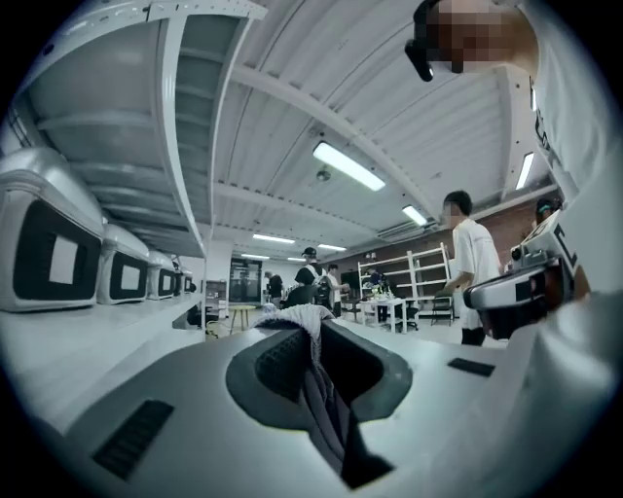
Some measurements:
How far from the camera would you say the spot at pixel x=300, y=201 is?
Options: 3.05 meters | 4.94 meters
3.05 meters
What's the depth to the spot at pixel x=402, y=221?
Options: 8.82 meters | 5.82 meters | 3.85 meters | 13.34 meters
3.85 meters
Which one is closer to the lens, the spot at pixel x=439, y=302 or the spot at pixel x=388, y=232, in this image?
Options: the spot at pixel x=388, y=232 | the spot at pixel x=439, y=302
the spot at pixel x=439, y=302
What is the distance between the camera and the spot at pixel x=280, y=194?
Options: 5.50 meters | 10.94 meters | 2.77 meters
2.77 meters
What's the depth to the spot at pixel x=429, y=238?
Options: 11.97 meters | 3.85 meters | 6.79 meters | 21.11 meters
3.85 meters
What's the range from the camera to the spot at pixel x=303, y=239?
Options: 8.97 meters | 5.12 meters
5.12 meters
